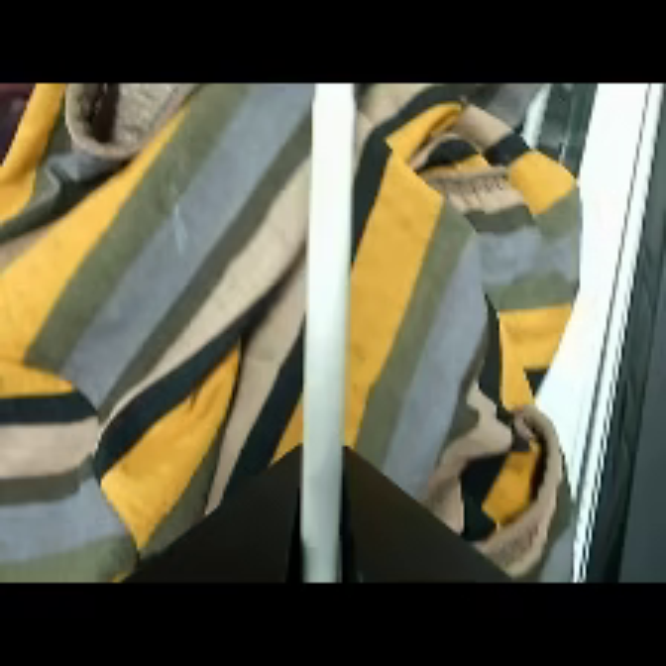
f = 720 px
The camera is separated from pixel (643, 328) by 14.7 in.
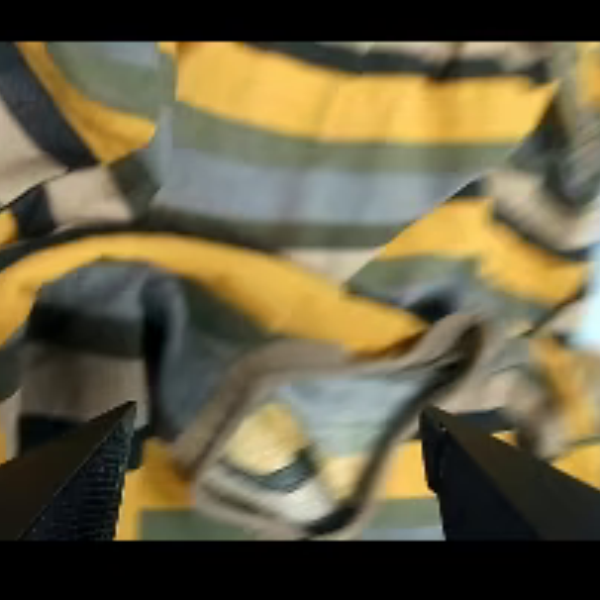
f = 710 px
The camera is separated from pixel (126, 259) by 9.5 in.
